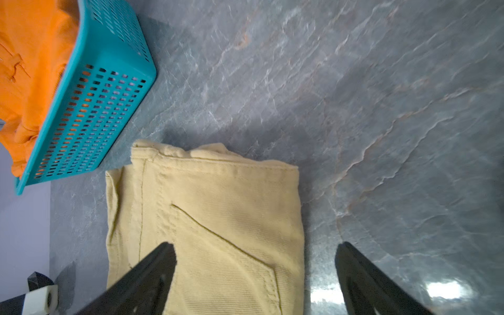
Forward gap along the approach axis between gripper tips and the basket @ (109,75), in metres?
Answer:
Close to 0.193m.
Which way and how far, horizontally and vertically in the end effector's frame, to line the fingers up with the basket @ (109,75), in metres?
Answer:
Shift 0.194m left and 0.072m up.
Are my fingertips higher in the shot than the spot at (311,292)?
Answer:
Yes.
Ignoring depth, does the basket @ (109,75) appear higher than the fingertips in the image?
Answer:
Yes.
